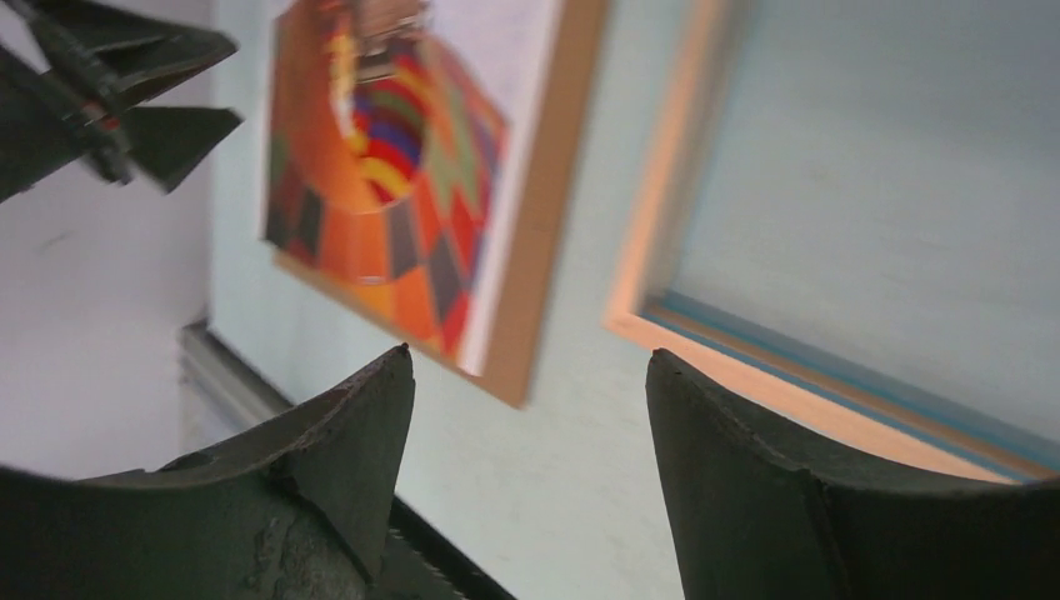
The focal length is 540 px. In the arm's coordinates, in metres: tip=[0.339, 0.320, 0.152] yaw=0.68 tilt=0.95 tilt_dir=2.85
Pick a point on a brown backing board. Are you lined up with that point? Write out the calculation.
Brown backing board: at (590, 28)
Going straight down, the gripper lands at: (709, 300)
Error right in the picture ≈ -0.064 m
Error up in the picture ≈ 0.133 m
Picture right, in the arm's axes = (cos(yaw), sin(yaw)) = (cos(0.68), sin(0.68)) = (0.778, 0.629)
Picture up, in the arm's axes = (-sin(yaw), cos(yaw)) = (-0.629, 0.778)
Move = error right * picture right + error up * picture up = -0.064 * (0.778, 0.629) + 0.133 * (-0.629, 0.778) = (-0.133, 0.063) m
Target = tip + move = (0.339, 0.320) + (-0.133, 0.063) = (0.206, 0.383) m
Length of the move = sqrt((-0.133)^2 + 0.063^2) = 0.147 m
Lined up (within 0.02 m)? 0.147 >= 0.02, so no
